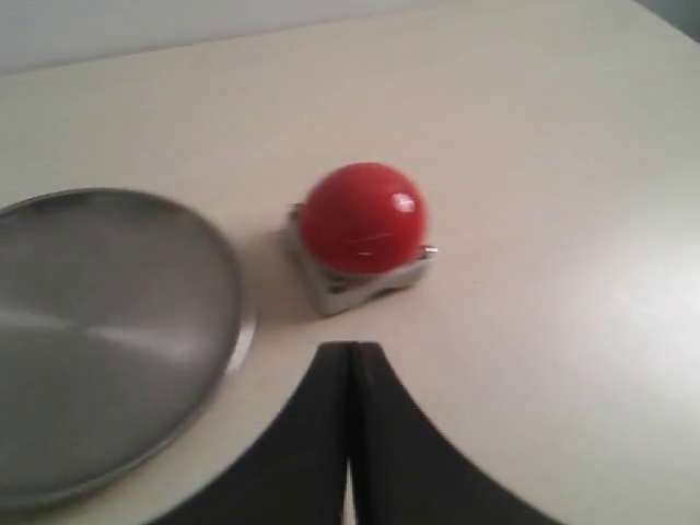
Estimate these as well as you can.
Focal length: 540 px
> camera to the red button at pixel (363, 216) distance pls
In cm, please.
34
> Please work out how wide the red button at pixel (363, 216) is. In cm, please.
8
